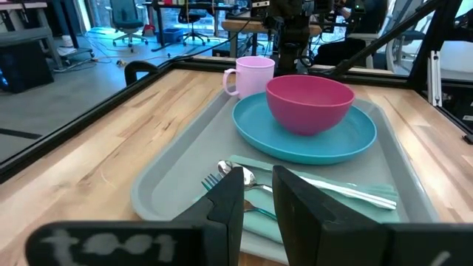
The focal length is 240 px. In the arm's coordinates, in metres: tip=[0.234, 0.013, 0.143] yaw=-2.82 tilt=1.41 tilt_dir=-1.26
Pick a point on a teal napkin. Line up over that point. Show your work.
Teal napkin: at (260, 224)
Where the gripper would land: below the picture
Offset right in the picture ≈ 0.022 m
Offset up in the picture ≈ 0.105 m
Picture right, in the arm's axes = (cos(yaw), sin(yaw)) = (cos(-2.82), sin(-2.82)) = (-0.949, -0.316)
Picture up, in the arm's axes = (-sin(yaw), cos(yaw)) = (0.316, -0.949)
Move = offset right · picture right + offset up · picture up = 0.022 · (-0.949, -0.316) + 0.105 · (0.316, -0.949) = (0.012, -0.107) m
New position = tip + move = (0.234, 0.013) + (0.012, -0.107) = (0.246, -0.094) m
Distance to move = √(0.012² + (-0.107)²) = 0.108 m
Lined up to begin with (within 0.02 m)? 0.108 ≥ 0.02, so no
